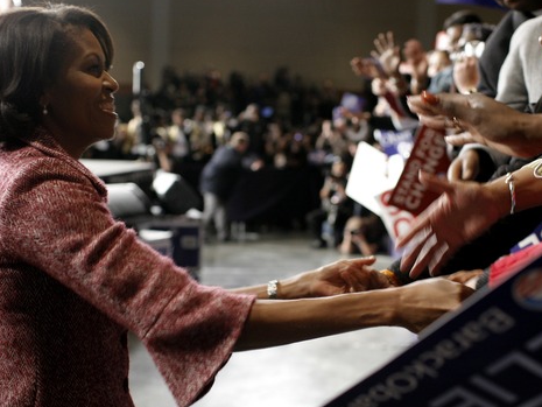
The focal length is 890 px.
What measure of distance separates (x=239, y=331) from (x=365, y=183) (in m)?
1.72

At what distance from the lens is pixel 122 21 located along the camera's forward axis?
661 inches

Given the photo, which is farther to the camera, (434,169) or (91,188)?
(434,169)

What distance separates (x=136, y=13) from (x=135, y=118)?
4922 mm

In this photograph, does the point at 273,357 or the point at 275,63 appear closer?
the point at 273,357

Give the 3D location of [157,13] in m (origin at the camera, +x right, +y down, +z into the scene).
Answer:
(-2.10, -3.55, 16.74)

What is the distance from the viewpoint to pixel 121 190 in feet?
18.8

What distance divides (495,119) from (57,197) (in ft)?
2.07

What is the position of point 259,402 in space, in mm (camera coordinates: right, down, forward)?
(-58, 998, 4459)

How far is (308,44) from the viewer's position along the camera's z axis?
54.2 feet

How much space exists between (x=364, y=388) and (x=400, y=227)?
2.18 metres

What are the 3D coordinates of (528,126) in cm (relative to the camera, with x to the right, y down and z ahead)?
(30, -9, 101)

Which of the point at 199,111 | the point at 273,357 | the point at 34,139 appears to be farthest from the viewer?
the point at 199,111

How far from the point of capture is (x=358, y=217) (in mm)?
9960

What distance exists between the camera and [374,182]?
9.22ft

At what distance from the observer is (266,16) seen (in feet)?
54.6

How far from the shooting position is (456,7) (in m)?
15.2

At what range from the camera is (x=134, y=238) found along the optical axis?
1.26 meters

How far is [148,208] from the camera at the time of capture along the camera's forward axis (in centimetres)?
595

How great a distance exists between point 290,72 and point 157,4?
2.81m

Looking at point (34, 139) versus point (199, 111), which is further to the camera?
point (199, 111)

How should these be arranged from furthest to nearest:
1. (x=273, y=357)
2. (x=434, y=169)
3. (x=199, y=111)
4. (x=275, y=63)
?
1. (x=275, y=63)
2. (x=199, y=111)
3. (x=273, y=357)
4. (x=434, y=169)

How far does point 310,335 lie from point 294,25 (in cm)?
1577
